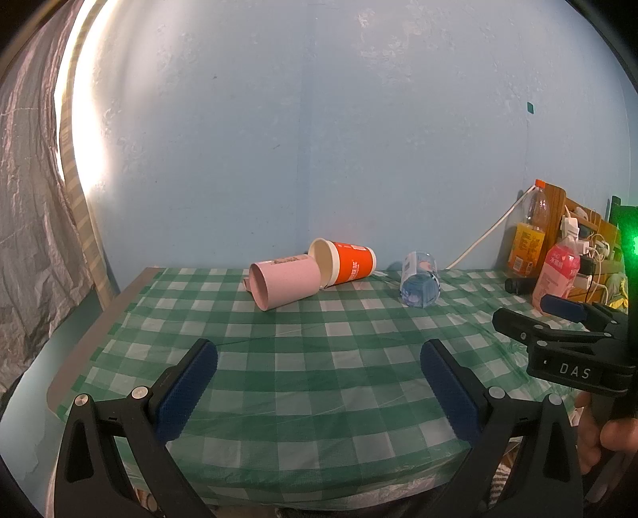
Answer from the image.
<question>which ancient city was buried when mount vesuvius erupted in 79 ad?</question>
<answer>pompeii was buried by the eruption, along with nearby towns like herculaneum.</answer>
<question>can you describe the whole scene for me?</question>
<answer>a table with a green and white checked cover stands against a pale blue wall, with a pink cup and an orange and white cup on their sides and a clear bluish container nearby. bottles and some cables are bunched up at the right, by a wooden rack. black gripper jaws with blue pads reach in from the bottom, and a hand holds another device marked das at the right edge.</answer>
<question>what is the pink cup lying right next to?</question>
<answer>an orange and white cup</answer>
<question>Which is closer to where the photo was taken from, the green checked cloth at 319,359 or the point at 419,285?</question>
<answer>The green checked cloth</answer>
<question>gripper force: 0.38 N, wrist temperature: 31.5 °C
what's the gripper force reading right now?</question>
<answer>0.38 N</answer>
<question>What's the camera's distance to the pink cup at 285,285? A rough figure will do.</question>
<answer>About 0.35 m</answer>
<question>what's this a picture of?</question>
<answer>a table with a checked cover and a few cups lying or standing on it, seen from between a gripper's jaws.</answer>
